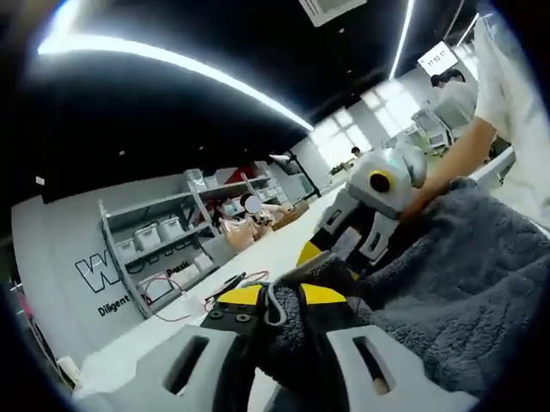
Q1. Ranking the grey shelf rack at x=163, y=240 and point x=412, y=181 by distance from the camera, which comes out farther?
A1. The grey shelf rack at x=163, y=240 is the farther one.

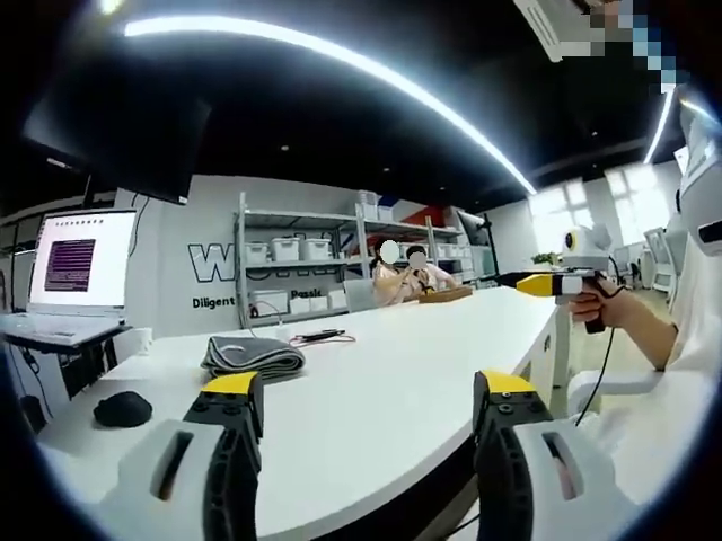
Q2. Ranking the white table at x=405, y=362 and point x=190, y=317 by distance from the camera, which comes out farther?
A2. Point x=190, y=317 is the farther one.

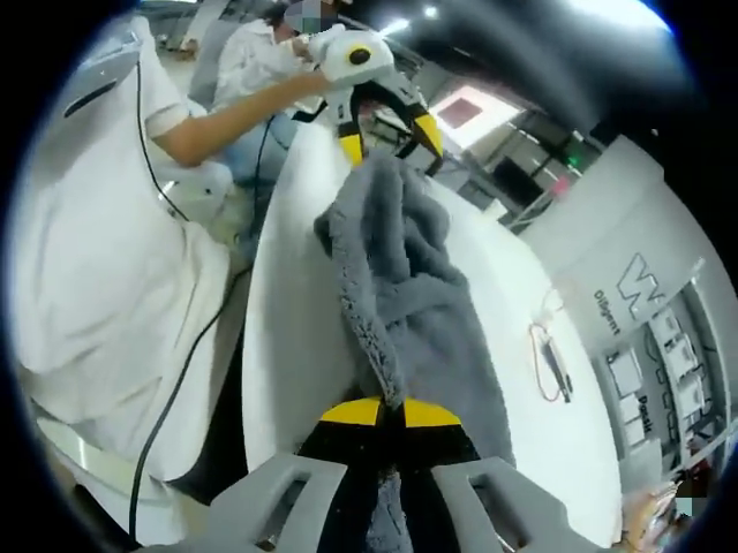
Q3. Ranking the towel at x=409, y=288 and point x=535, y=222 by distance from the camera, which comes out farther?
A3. Point x=535, y=222 is the farther one.

